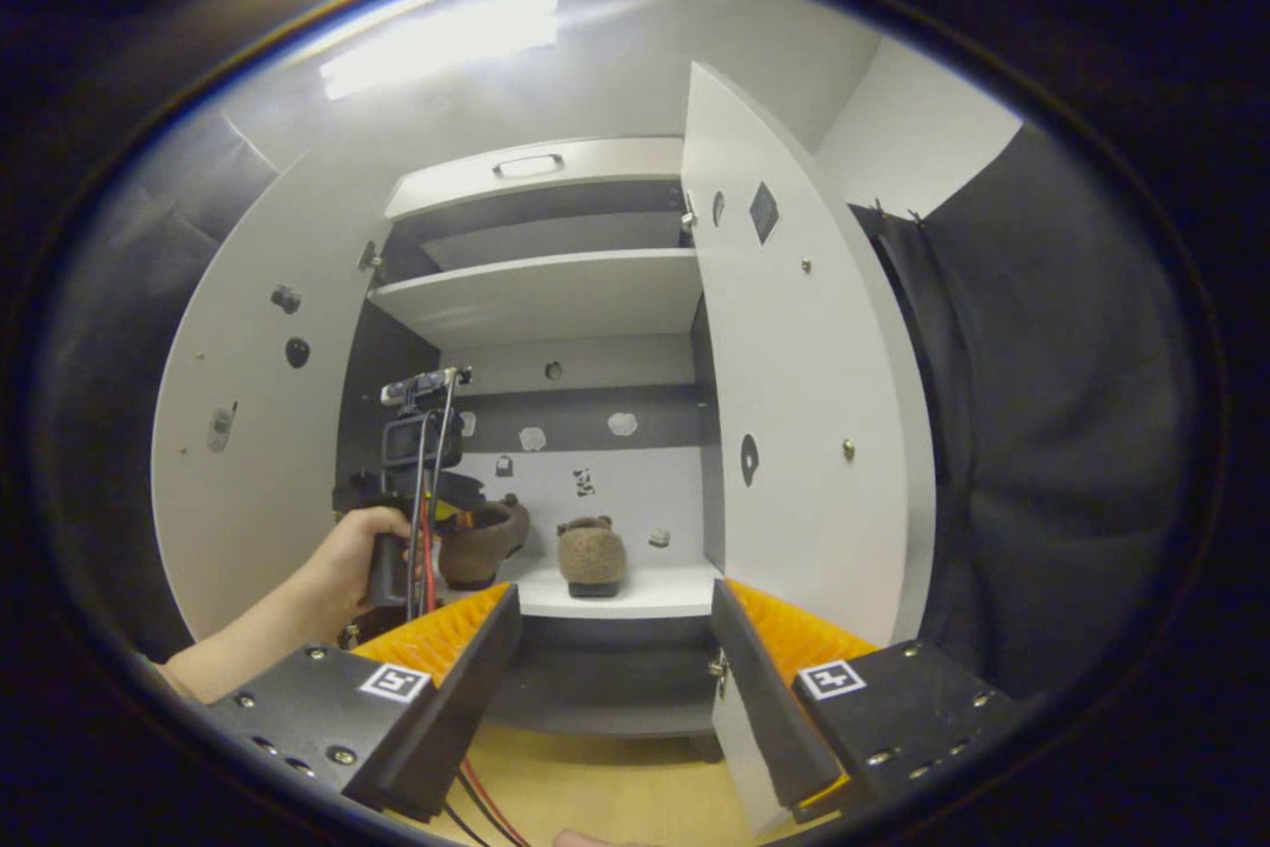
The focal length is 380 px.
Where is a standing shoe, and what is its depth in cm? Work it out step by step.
Location: (590, 555)
Edges: (557, 557), (627, 557)
Apparent span = 627 − 557 = 70 px
Actual span ≈ 7.7 cm
Depth = focal length × actual span ÷ apparent span = 380 × 7.7 ÷ 70 = 41.8 cm
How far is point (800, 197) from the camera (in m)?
0.14
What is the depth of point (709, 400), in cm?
50.8
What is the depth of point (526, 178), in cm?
44.1
